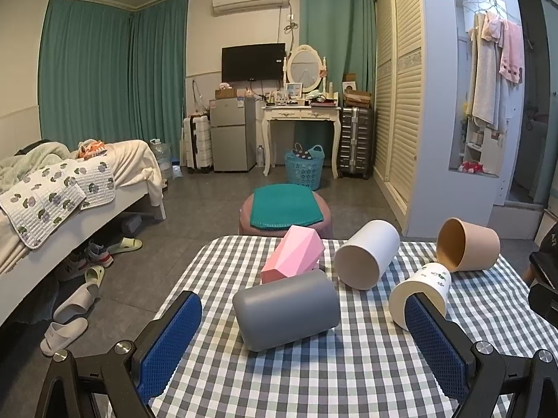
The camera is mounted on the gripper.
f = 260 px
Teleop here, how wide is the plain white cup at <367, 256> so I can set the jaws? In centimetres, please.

6.4 centimetres

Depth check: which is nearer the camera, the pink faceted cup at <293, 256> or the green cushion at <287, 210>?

the pink faceted cup

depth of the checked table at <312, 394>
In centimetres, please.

20.3 centimetres

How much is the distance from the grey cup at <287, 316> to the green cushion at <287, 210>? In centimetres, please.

46.4 centimetres

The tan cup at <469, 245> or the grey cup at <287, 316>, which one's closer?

the grey cup

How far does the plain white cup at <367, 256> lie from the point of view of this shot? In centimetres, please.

31.5 centimetres

